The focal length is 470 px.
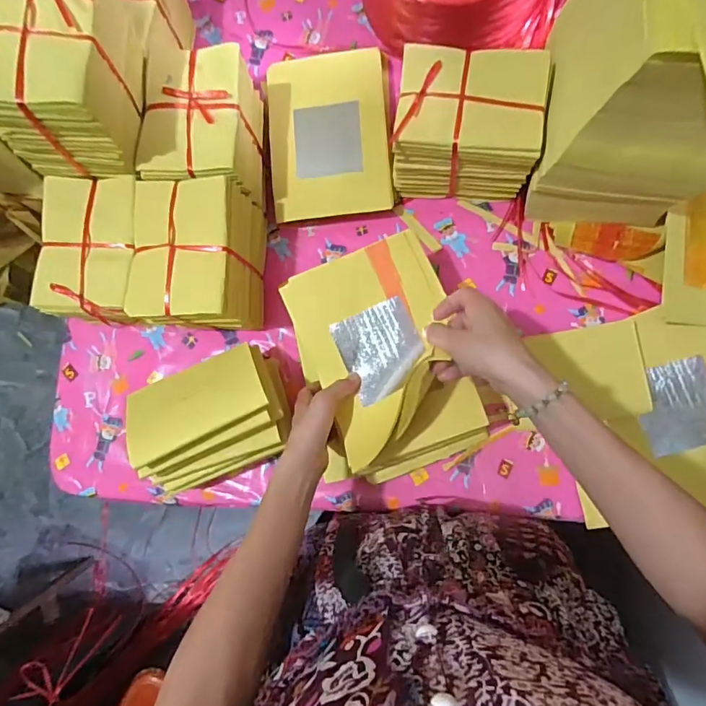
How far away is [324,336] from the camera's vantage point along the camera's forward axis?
0.55m

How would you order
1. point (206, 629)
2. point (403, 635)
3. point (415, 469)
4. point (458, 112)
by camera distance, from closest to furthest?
point (403, 635)
point (206, 629)
point (458, 112)
point (415, 469)

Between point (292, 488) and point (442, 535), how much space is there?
149 mm

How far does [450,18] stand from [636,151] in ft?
1.04

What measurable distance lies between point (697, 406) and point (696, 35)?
1.335 feet

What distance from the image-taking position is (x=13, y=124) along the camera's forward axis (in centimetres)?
47.2

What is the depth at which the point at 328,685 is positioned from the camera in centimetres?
26.1

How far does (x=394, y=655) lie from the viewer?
267 mm

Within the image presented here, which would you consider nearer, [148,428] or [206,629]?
[206,629]

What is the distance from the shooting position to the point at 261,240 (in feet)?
2.11

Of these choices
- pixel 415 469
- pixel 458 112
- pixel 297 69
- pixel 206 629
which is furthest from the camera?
pixel 297 69

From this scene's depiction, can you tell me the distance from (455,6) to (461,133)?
20.8 centimetres

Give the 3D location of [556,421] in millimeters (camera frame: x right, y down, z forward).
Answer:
(159, 54, 366)

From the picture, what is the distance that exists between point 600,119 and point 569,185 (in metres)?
0.10

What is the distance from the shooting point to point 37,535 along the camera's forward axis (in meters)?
1.39

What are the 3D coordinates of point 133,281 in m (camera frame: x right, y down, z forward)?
(-0.259, -0.085, 0.554)

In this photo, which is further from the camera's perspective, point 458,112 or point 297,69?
point 297,69

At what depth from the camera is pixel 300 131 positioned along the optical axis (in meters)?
0.65

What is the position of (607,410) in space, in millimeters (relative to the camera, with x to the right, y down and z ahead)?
(314, 71, 578)

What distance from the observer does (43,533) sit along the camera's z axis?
1.39m

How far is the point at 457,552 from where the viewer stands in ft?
1.36

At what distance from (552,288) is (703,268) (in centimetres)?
17.1
